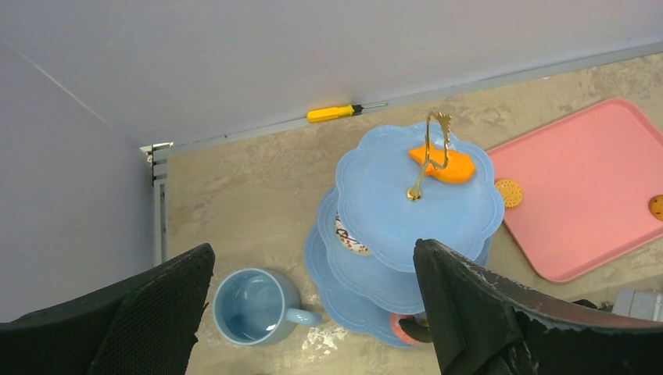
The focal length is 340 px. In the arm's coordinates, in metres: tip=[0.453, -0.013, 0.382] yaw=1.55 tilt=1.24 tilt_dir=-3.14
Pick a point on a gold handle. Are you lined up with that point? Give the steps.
Gold handle: pixel (413, 189)
Where the gripper would land if lowered straight down: (346, 308)
Gap right in the image ~ 0.071 m
Gap up in the image ~ 0.092 m
Image right, in the arm's axes = (cos(yaw), sin(yaw)) = (cos(1.55), sin(1.55)) = (0.021, 1.000)
Image up, in the arm's axes = (-sin(yaw), cos(yaw)) = (-1.000, 0.021)
Move = gap right * image right + gap up * image up = 0.071 * (0.021, 1.000) + 0.092 * (-1.000, 0.021) = (-0.091, 0.073) m
Target = tip + move = (0.453, -0.013) + (-0.091, 0.073) = (0.362, 0.060) m
Distance to move = sqrt((-0.091)**2 + 0.073**2) = 0.117 m
Lined up (within 0.02 m)? 0.117 >= 0.02, so no
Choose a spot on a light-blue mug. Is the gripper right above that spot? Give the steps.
Light-blue mug: pixel (256, 312)
Where the gripper would land if lowered straight down: (346, 308)
Gap right in the image ~ -0.127 m
Gap up in the image ~ -0.005 m
Image right, in the arm's axes = (cos(yaw), sin(yaw)) = (cos(1.55), sin(1.55)) = (0.021, 1.000)
Image up, in the arm's axes = (-sin(yaw), cos(yaw)) = (-1.000, 0.021)
Move = gap right * image right + gap up * image up = -0.127 * (0.021, 1.000) + (-0.005) * (-1.000, 0.021) = (0.002, -0.127) m
Target = tip + move = (0.453, -0.013) + (0.002, -0.127) = (0.455, -0.140) m
Distance to move = sqrt(0.002**2 + (-0.127)**2) = 0.127 m
Lined up (within 0.02 m)? 0.127 >= 0.02, so no
